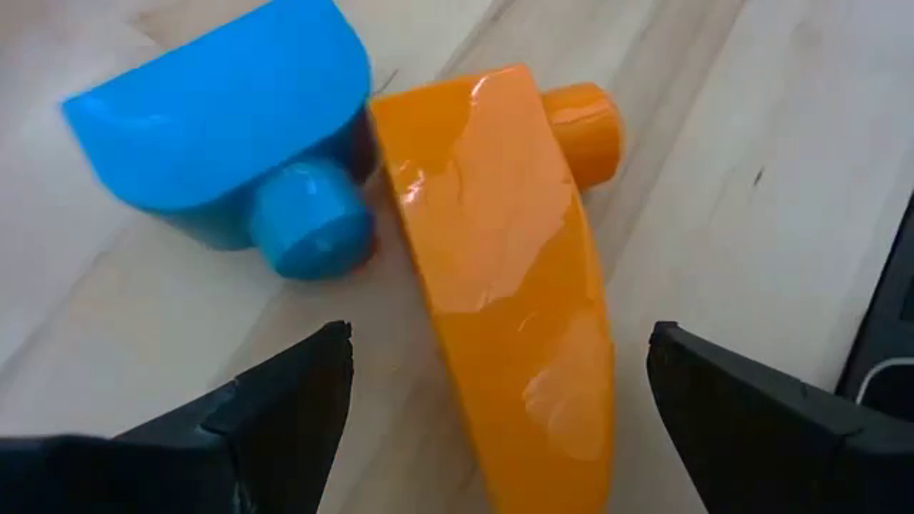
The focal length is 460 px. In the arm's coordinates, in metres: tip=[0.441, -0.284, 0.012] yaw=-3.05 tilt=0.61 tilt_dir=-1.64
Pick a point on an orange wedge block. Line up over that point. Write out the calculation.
Orange wedge block: at (503, 280)
Where the gripper would land: (503, 342)
Offset right in the image ≈ -0.004 m
Offset up in the image ≈ 0.010 m
Image right, in the arm's axes = (cos(yaw), sin(yaw)) = (cos(-3.05), sin(-3.05)) = (-0.996, -0.091)
Image up, in the arm's axes = (-sin(yaw), cos(yaw)) = (0.091, -0.996)
Move = offset right × image right + offset up × image up = -0.004 × (-0.996, -0.091) + 0.010 × (0.091, -0.996) = (0.005, -0.010) m
New position = tip + move = (0.441, -0.284) + (0.005, -0.010) = (0.446, -0.294) m
Length of the move = √(0.005² + (-0.010)²) = 0.011 m
Lined up before moving (within 0.02 m)? 0.011 < 0.02, so yes
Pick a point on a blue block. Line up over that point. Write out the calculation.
Blue block: at (234, 127)
Where the gripper would land: (503, 342)
Offset right in the image ≈ -0.060 m
Offset up in the image ≈ 0.043 m
Image right, in the arm's axes = (cos(yaw), sin(yaw)) = (cos(-3.05), sin(-3.05)) = (-0.996, -0.091)
Image up, in the arm's axes = (-sin(yaw), cos(yaw)) = (0.091, -0.996)
Move = offset right × image right + offset up × image up = -0.060 × (-0.996, -0.091) + 0.043 × (0.091, -0.996) = (0.064, -0.037) m
New position = tip + move = (0.441, -0.284) + (0.064, -0.037) = (0.505, -0.321) m
Length of the move = √(0.064² + (-0.037)²) = 0.074 m
Lined up before moving (within 0.02 m)? 0.074 ≥ 0.02, so no
